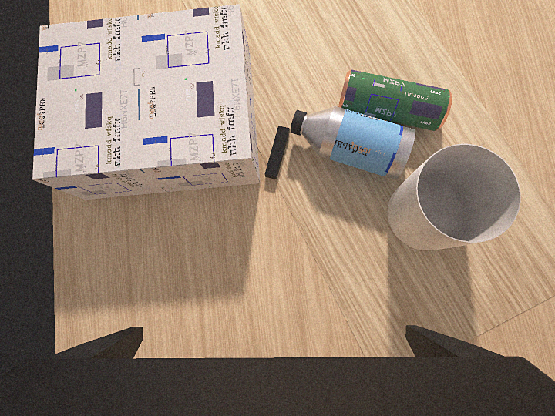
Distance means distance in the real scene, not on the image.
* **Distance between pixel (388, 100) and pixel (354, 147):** 0.079 meters
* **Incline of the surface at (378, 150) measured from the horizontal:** 30°
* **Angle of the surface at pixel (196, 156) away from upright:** 90°
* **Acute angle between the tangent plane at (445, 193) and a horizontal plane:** 0°
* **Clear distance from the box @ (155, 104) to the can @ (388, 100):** 0.113 meters
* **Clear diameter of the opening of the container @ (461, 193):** 0.096 meters
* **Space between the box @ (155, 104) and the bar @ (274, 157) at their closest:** 0.007 meters
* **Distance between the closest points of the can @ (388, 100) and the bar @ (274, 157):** 0.070 meters
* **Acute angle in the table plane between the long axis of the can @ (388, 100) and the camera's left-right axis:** 15°
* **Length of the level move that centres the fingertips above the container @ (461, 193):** 0.204 meters
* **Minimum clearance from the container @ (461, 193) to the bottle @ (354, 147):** 0.008 meters
